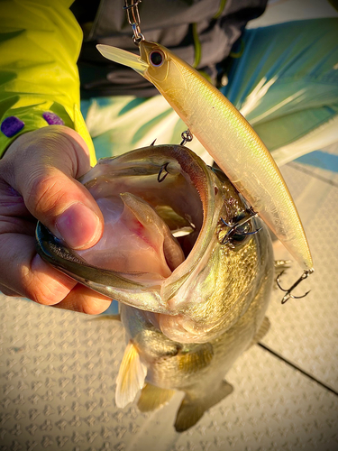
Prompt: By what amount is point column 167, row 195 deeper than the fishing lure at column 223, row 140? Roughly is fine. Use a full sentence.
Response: In this image, point column 167, row 195 is behind the fishing lure at column 223, row 140 by roughly 5 centimetres.

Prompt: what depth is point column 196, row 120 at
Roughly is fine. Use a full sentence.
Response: Measured from the camera, point column 196, row 120 is 17 centimetres away.

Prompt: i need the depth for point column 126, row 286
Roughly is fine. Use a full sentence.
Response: From where the picture was taken, point column 126, row 286 is about 18 centimetres away.

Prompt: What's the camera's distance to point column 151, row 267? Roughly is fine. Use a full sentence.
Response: The camera is separated from point column 151, row 267 by 21 centimetres.

